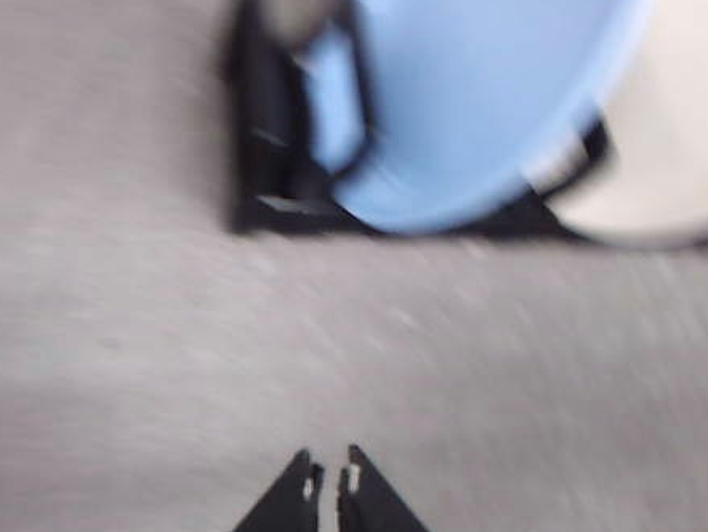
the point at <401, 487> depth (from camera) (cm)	33.1
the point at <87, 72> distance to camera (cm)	39.2
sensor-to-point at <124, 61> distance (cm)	40.4
